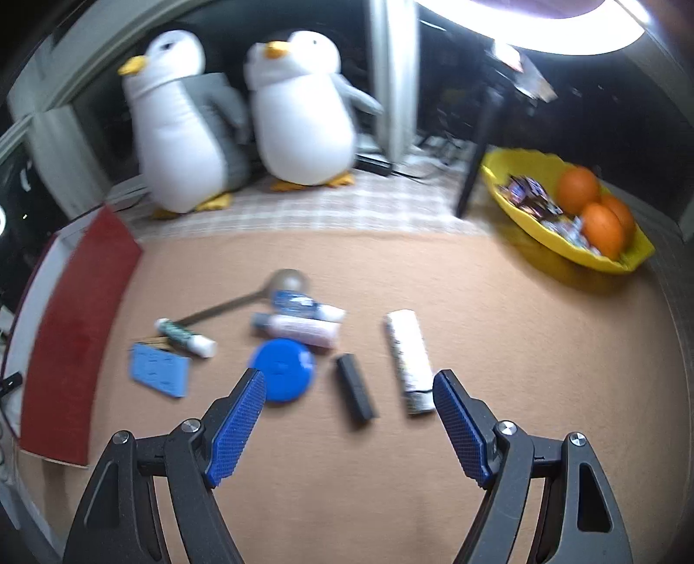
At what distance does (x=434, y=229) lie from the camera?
273mm

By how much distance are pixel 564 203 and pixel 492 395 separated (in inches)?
11.53

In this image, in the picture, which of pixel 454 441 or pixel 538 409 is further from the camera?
pixel 538 409

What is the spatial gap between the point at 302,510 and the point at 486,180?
35.1 cm

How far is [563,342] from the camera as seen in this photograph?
0.194 metres

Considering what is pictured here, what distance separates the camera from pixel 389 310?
0.227 meters

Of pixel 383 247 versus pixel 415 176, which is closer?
pixel 383 247

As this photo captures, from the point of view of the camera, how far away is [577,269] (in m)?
0.234

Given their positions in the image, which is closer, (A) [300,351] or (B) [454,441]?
(B) [454,441]

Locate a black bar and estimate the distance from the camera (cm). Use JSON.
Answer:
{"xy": [354, 386], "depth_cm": 18.2}

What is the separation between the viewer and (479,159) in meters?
0.235

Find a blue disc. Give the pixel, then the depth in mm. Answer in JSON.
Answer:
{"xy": [282, 368], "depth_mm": 192}

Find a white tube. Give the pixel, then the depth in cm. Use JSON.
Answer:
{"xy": [410, 359], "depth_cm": 19.4}

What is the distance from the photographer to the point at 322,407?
18.9 cm

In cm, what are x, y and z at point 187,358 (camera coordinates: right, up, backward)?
(-14.2, -5.1, -20.2)

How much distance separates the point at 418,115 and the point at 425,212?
166 millimetres

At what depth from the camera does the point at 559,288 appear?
22.3 cm

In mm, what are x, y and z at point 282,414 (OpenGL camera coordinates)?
(-50, -86, -187)

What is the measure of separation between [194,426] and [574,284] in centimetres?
34.8

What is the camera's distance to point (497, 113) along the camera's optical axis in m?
0.197
